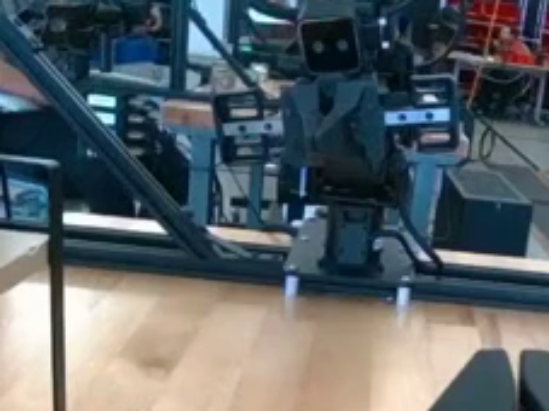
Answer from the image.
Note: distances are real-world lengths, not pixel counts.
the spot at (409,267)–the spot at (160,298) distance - 24.6 cm.
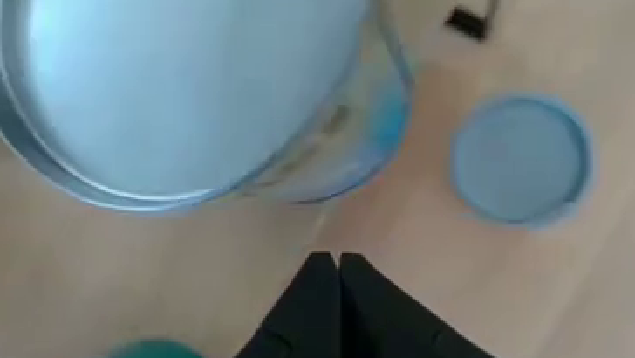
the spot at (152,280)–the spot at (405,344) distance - 13.3 cm.
